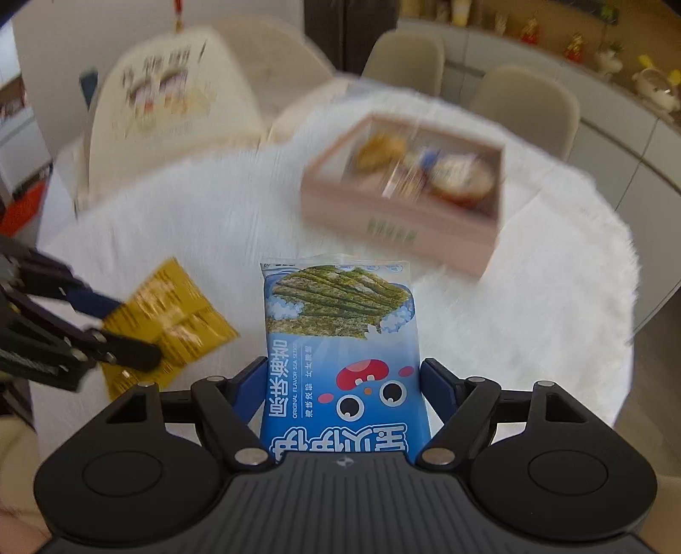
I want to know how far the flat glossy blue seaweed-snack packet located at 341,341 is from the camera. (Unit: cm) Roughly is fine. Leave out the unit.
12
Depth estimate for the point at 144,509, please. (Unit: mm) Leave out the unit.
35
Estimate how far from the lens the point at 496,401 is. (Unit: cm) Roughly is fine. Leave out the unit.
8
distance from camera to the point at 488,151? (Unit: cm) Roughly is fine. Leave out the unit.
36
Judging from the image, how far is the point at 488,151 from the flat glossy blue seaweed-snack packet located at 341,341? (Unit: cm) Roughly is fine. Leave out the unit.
37
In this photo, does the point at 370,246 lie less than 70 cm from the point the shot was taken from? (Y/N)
Y
